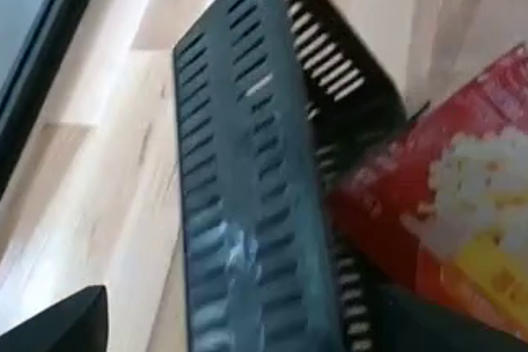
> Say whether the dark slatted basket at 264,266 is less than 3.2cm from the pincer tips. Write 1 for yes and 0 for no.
1
